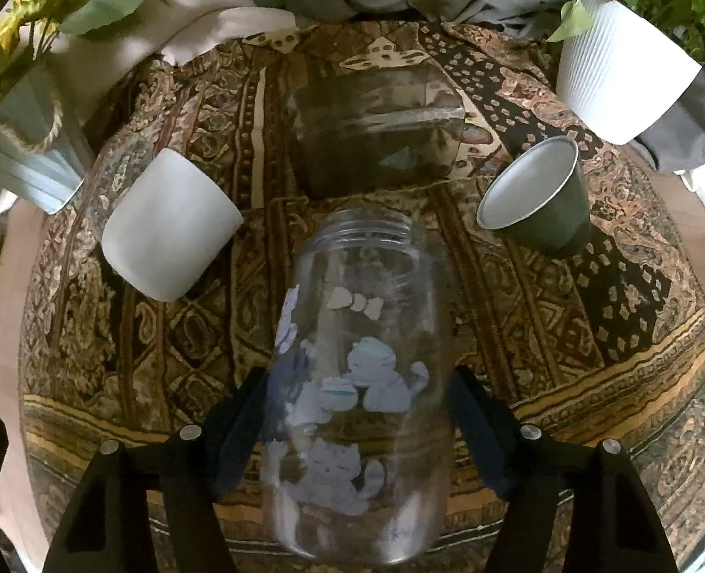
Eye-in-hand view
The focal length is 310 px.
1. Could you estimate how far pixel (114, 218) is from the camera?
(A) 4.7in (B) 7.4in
A
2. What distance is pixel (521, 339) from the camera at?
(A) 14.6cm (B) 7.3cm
A
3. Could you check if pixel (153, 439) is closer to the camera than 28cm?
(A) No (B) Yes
B
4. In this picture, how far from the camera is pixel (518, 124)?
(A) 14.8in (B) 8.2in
B
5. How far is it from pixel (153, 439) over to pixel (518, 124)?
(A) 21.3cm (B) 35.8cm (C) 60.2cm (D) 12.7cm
B
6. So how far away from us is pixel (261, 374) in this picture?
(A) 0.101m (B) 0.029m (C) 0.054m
A
